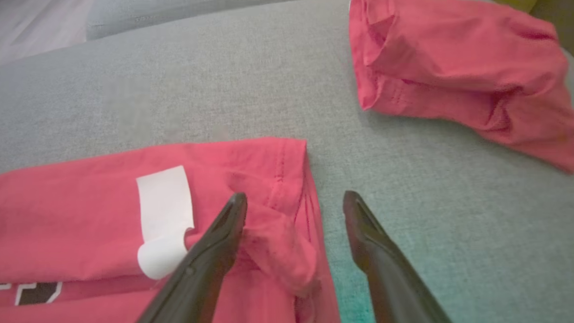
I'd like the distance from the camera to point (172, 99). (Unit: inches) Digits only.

8

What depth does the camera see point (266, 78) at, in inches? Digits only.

8

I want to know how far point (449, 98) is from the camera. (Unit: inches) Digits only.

6

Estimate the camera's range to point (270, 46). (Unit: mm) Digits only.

230

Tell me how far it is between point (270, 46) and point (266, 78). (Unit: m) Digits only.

0.05

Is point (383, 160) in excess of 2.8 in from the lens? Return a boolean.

true

